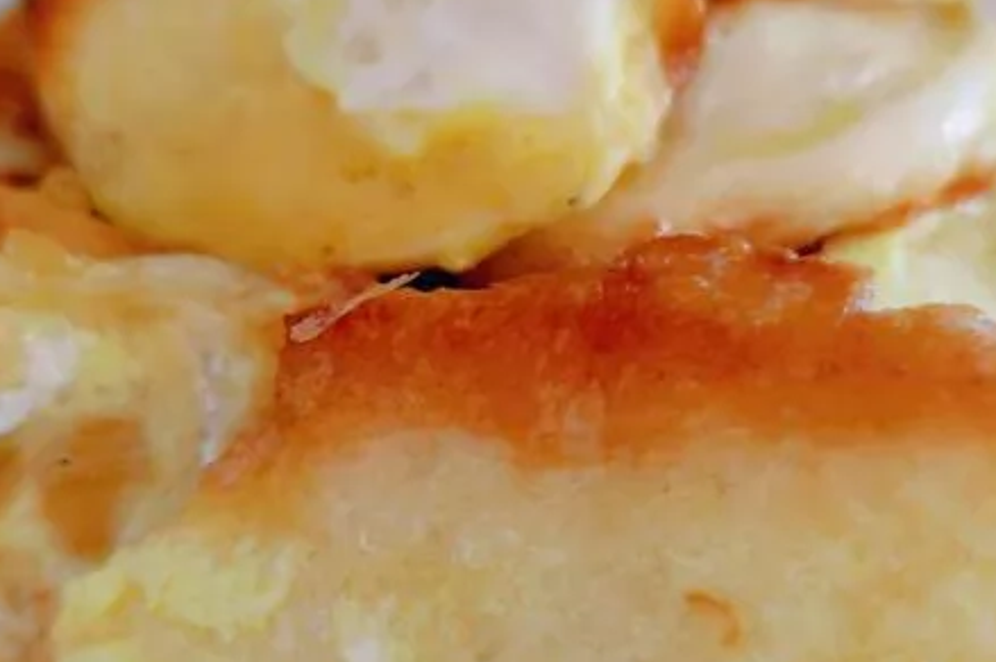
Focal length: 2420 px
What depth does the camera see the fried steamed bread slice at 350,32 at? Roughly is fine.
0.22 m
